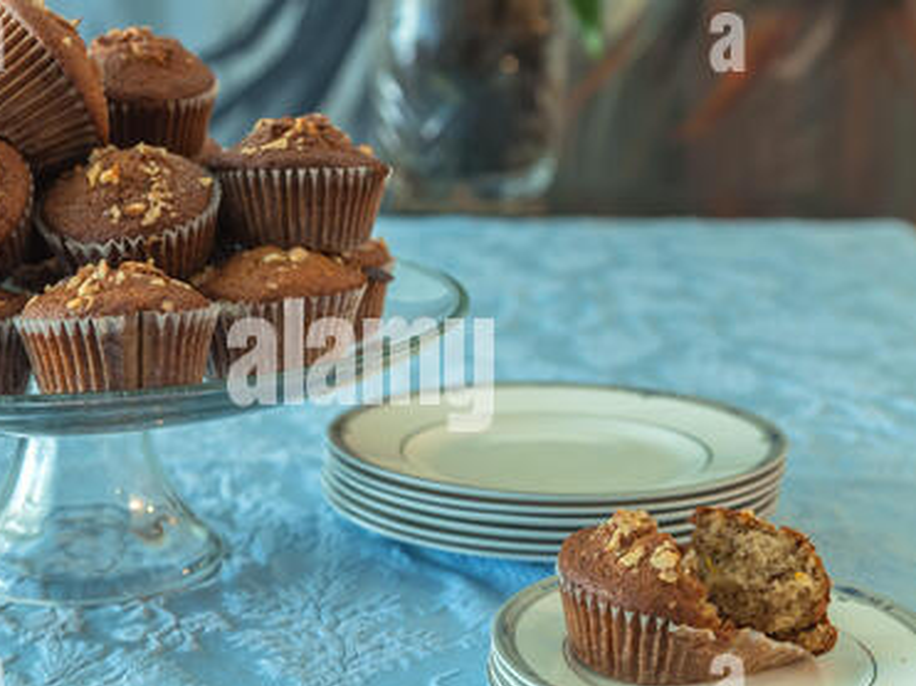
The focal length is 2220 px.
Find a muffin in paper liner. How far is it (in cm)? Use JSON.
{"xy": [660, 645], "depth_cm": 71.9}
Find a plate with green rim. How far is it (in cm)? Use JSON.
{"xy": [561, 442], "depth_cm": 97.0}
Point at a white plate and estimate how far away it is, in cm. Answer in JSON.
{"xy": [556, 509], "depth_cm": 85.5}
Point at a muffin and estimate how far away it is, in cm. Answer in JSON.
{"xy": [692, 598], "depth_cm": 72.9}
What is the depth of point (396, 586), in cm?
85.7
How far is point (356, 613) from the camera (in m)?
0.83
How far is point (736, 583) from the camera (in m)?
0.76
